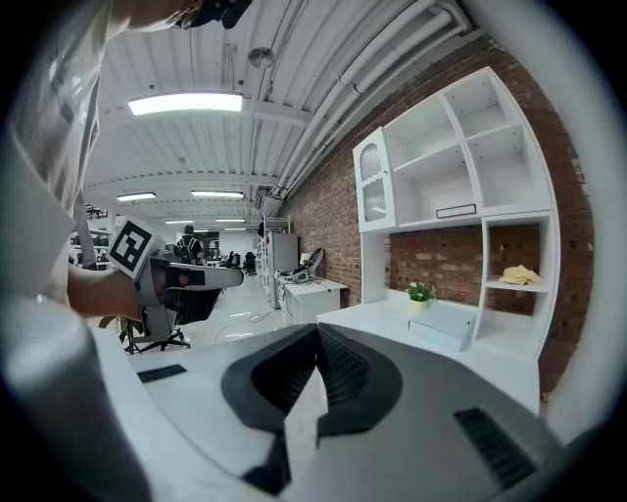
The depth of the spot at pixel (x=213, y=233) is 404 cm.
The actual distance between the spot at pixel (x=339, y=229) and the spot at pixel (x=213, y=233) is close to 417 cm.
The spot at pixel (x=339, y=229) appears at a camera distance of 174 cm.
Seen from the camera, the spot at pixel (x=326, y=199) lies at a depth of 198 cm.
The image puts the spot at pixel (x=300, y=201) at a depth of 289 cm.
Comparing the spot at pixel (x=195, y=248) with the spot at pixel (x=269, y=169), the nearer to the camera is the spot at pixel (x=195, y=248).
